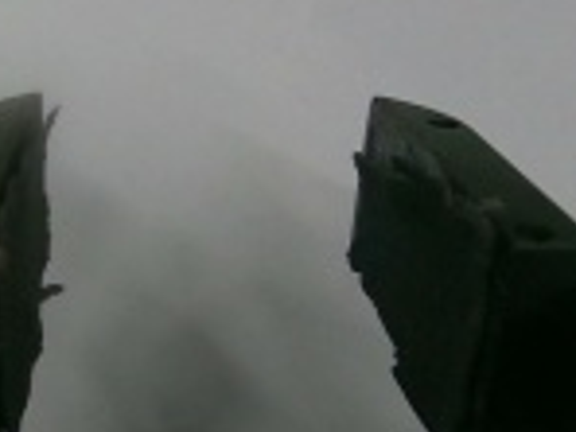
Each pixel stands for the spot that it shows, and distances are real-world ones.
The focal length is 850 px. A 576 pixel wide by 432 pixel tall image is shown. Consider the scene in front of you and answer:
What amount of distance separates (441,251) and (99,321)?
0.210ft

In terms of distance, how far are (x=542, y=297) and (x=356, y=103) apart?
0.299 feet

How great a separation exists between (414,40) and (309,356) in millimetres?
71

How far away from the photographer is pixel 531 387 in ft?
0.258

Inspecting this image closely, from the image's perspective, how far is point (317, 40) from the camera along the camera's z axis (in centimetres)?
16.7

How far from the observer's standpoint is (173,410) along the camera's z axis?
0.125m

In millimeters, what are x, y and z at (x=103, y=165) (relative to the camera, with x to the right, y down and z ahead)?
(-32, -9, 142)

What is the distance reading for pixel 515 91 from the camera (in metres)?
0.171

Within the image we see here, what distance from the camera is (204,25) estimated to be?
0.163 metres

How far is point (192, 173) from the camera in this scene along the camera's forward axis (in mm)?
146

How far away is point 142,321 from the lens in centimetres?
13.1

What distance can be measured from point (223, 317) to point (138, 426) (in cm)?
2.2

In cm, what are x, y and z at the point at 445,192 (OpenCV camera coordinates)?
(1.4, -0.2, 8.2)

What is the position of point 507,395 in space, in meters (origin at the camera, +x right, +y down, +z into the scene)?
(0.018, 0.015, 0.079)

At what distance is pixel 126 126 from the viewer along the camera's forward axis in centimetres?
14.7

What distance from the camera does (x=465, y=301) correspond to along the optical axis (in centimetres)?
7.9

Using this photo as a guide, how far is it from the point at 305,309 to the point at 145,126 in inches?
1.65

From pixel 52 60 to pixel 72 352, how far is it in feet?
0.185
